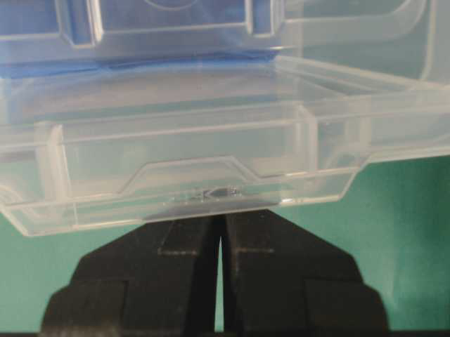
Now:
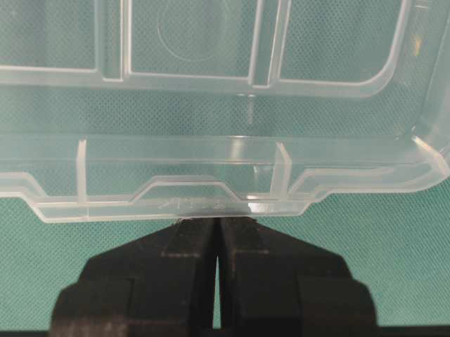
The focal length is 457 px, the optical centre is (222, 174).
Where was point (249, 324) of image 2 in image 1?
on the gripper
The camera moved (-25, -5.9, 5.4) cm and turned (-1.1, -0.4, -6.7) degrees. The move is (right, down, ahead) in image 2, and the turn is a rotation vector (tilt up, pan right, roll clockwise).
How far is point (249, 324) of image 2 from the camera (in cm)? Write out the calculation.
Match in image 1: it moves with the camera, so can't triangulate
Depth by eye ≈ 7.0 cm
